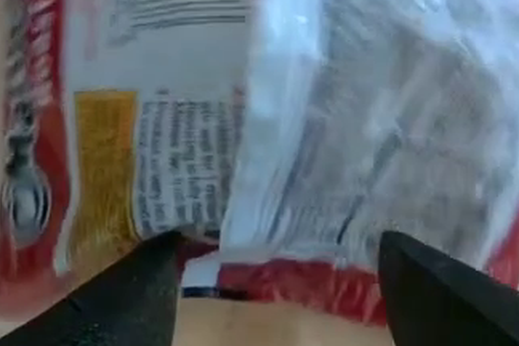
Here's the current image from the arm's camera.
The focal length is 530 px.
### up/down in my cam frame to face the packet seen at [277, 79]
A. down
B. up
B

